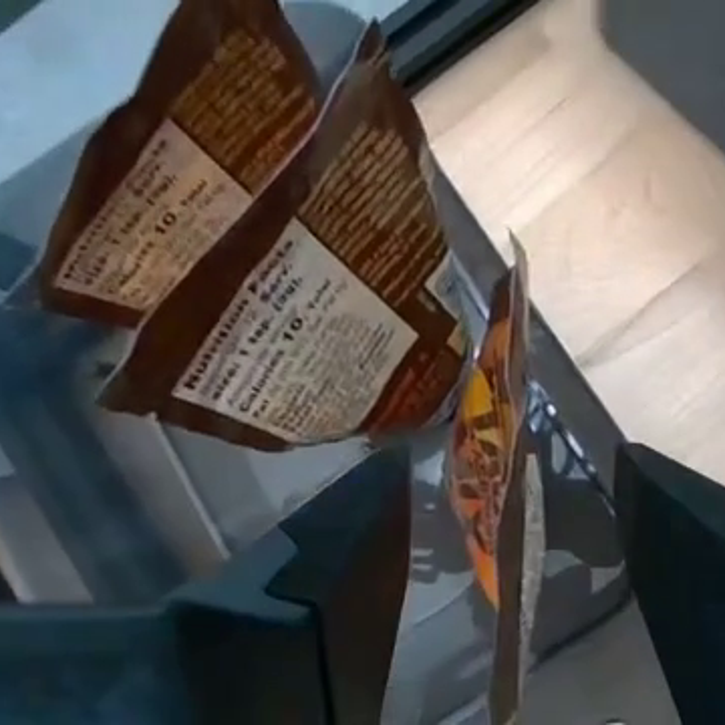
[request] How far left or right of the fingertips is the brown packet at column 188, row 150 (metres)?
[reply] left: 0.06 m
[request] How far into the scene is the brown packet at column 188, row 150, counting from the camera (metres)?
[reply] about 0.12 m
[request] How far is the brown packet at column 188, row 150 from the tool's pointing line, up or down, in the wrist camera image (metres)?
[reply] up: 0.05 m
